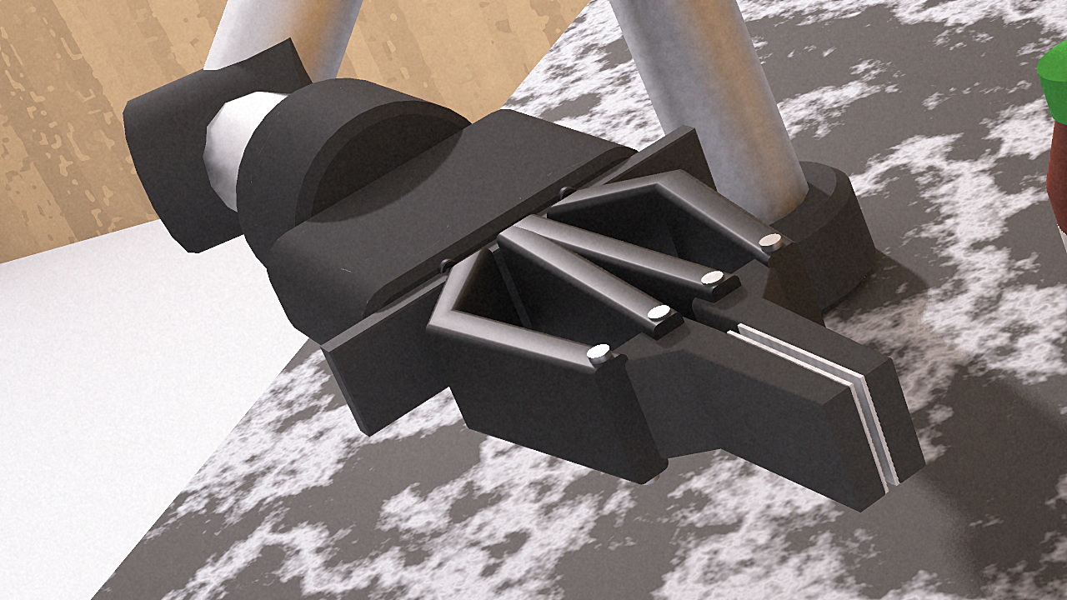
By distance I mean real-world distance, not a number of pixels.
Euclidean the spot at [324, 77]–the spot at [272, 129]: 8 cm
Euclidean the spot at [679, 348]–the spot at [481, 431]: 7 cm
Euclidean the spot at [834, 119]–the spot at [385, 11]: 251 cm
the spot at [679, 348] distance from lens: 37 cm
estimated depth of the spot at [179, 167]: 58 cm
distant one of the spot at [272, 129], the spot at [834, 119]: the spot at [834, 119]
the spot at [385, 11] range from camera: 325 cm
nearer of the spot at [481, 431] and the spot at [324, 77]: the spot at [481, 431]
